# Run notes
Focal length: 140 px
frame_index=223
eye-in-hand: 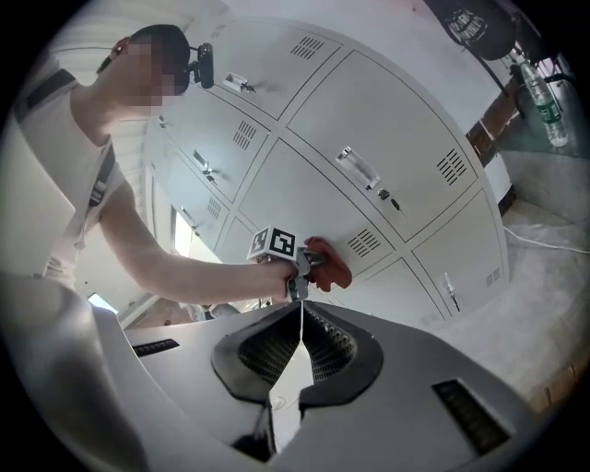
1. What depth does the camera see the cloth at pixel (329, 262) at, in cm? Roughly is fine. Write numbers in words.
Thirty-four centimetres.
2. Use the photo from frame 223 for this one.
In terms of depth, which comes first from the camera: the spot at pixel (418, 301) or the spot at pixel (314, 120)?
The spot at pixel (314, 120).
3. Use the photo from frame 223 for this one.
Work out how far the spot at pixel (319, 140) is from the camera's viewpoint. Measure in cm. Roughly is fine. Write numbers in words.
Twenty-five centimetres.
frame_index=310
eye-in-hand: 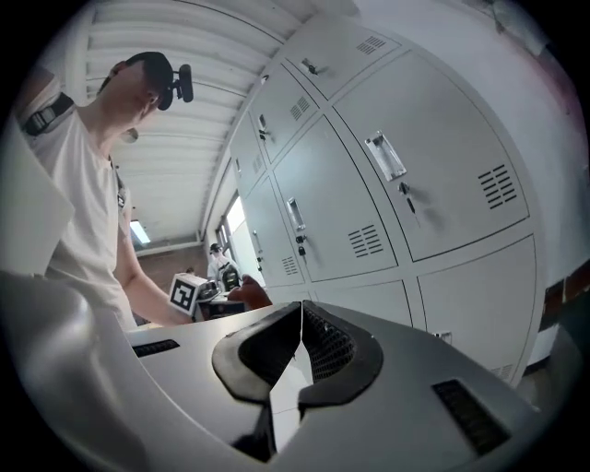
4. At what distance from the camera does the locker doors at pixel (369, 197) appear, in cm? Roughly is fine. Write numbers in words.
Seventeen centimetres.
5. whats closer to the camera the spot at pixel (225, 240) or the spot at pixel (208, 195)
The spot at pixel (208, 195).
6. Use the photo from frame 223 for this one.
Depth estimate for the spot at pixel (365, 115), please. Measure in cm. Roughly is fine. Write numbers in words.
Twenty centimetres.
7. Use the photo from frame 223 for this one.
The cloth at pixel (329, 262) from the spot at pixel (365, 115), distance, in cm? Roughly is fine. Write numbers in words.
Thirty-three centimetres.
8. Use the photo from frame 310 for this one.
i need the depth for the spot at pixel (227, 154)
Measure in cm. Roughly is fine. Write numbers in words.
One hundred fifty-six centimetres.
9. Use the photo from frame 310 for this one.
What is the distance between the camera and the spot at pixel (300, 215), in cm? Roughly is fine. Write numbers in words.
Twenty-seven centimetres.
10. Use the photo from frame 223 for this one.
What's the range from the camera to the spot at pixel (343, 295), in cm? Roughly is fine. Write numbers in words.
Forty-one centimetres.
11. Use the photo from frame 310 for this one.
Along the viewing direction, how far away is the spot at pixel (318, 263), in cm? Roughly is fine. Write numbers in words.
Twenty-five centimetres.
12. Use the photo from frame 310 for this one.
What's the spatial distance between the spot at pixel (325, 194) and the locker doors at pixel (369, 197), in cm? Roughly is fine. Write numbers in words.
Seven centimetres.
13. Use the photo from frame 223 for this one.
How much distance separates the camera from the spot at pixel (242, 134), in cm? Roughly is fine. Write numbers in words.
Twenty-nine centimetres.
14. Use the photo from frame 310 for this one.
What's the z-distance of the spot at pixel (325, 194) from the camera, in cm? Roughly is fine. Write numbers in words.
Twenty-two centimetres.
